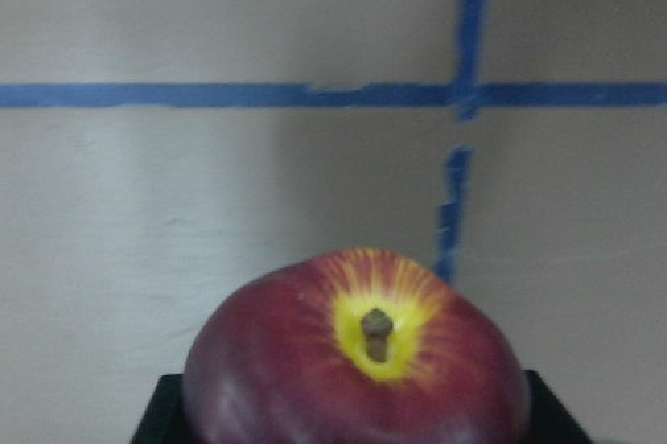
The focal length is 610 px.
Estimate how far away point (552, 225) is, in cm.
27.0
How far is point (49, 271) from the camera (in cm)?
28.0
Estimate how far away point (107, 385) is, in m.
0.297
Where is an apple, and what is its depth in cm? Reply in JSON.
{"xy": [345, 370], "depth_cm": 13.1}
